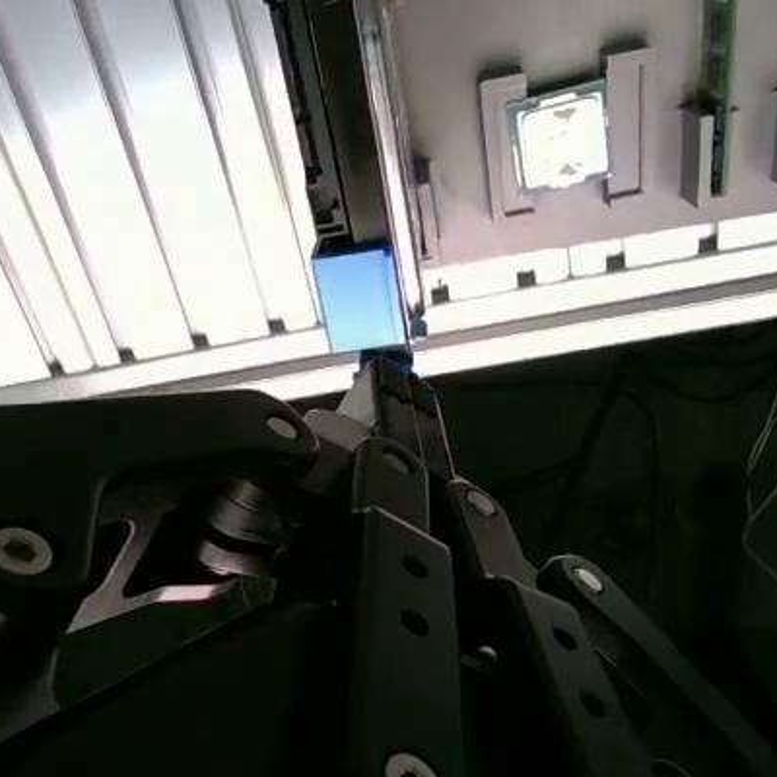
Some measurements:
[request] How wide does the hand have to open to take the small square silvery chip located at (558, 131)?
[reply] Around 3.7 cm, I'd say.
